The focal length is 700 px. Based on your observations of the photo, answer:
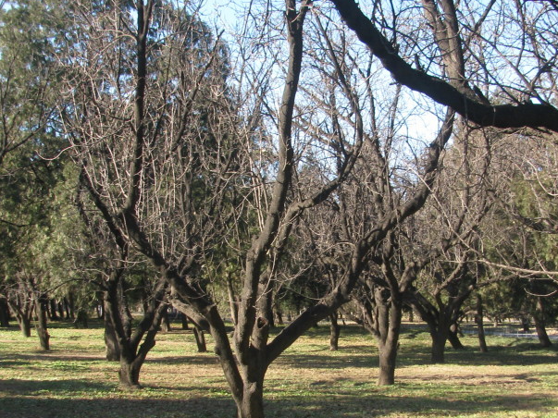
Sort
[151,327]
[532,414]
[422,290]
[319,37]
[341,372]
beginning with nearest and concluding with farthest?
[319,37]
[532,414]
[151,327]
[341,372]
[422,290]

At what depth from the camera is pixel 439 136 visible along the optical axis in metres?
9.71

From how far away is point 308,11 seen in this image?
367 inches

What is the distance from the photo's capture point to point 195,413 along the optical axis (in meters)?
13.3

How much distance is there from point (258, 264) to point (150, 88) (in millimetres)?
3727

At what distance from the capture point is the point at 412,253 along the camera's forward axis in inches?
761

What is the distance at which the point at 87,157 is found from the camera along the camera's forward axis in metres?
13.1

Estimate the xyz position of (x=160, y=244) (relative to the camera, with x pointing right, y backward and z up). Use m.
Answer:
(-1.87, -11.04, -0.57)

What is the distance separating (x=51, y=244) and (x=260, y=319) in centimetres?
1377

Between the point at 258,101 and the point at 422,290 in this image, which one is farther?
the point at 422,290

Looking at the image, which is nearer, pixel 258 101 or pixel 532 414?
pixel 258 101

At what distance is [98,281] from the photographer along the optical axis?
18570 mm

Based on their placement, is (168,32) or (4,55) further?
(4,55)

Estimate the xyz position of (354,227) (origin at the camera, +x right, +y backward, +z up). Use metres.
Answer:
(1.50, -13.87, -0.38)

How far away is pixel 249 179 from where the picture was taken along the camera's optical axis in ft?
39.1

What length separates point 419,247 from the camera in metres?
20.5

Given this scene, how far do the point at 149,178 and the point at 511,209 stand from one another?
6629 mm

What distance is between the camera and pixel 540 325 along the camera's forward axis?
35051 millimetres

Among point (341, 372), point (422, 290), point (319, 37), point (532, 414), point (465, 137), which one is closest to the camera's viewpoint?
point (465, 137)

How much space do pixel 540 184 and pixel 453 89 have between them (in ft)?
18.1

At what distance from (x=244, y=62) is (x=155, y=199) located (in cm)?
261

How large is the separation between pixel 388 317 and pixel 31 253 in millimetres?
12917

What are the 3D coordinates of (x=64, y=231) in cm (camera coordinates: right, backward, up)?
(-635, -2072, -68)
